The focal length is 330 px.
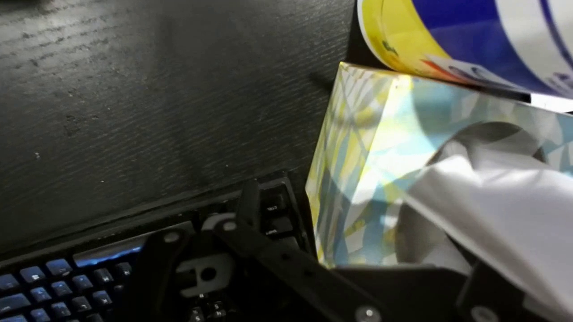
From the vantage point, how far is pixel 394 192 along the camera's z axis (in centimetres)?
15.5

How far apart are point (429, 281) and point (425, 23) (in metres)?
0.108

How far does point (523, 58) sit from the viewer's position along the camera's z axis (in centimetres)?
9.8

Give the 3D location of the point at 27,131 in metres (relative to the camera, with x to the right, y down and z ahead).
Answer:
(-0.212, -0.025, 0.267)

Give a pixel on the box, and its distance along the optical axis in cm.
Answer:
[353,165], 16.5 cm

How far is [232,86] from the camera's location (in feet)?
0.864

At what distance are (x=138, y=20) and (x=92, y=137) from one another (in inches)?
4.01

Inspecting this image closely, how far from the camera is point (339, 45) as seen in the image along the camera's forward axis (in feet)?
0.844

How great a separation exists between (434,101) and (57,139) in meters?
0.283

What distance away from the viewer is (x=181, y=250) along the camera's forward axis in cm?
10.0

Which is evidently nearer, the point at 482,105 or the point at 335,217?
the point at 482,105

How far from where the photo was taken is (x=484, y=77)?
0.129 meters

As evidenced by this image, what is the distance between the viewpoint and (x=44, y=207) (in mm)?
287

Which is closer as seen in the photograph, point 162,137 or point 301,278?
point 301,278

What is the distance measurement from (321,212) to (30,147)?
24.6 centimetres

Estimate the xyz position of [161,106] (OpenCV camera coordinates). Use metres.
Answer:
(-0.102, -0.045, 0.266)

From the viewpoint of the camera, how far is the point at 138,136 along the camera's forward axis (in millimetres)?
272

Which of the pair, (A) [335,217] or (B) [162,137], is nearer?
(A) [335,217]
